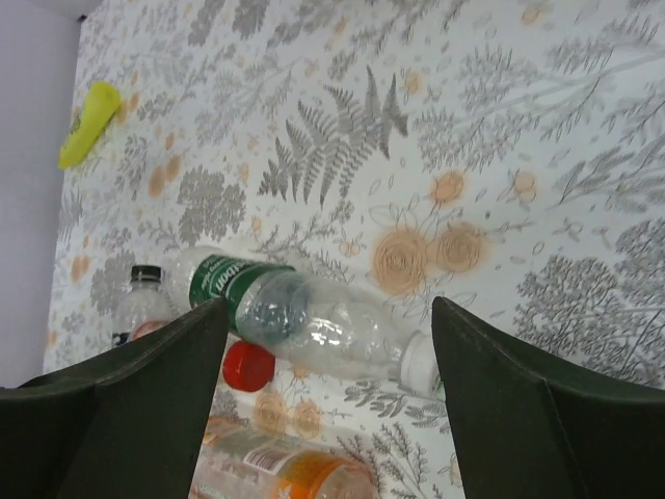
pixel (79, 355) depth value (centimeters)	61.7
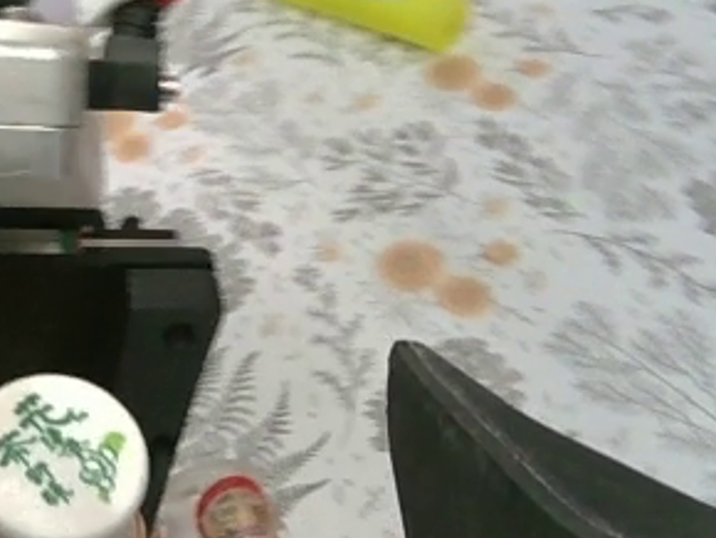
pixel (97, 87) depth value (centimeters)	16.9
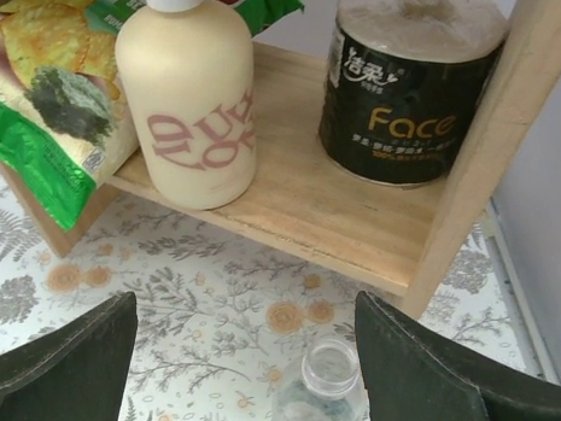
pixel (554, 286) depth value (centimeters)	52.9
